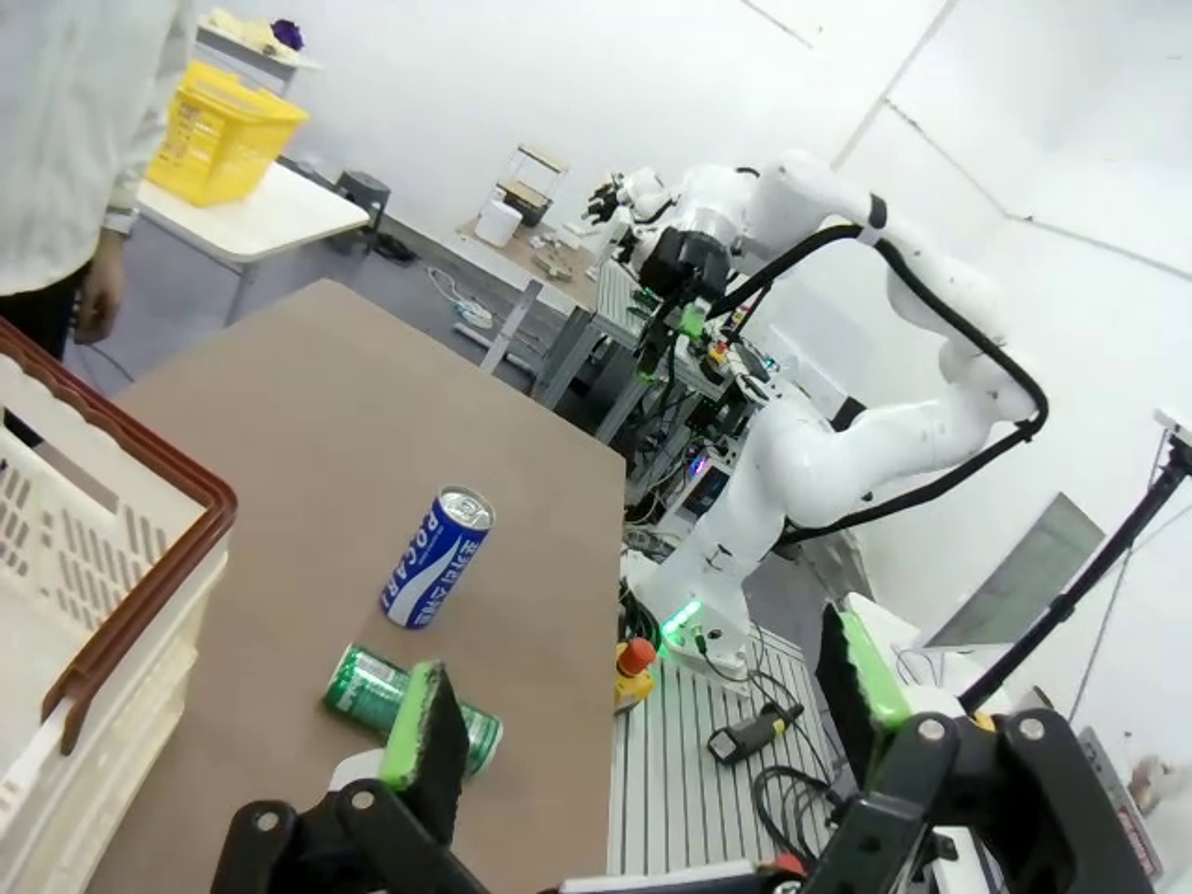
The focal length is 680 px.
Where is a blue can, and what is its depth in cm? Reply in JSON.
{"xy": [457, 522], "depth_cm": 51.6}
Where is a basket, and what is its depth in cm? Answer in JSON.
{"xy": [230, 129], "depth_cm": 88.0}
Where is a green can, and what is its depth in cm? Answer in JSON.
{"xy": [365, 688], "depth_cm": 44.2}
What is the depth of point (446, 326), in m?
3.36
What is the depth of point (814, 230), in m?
0.76
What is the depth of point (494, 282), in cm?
410.7
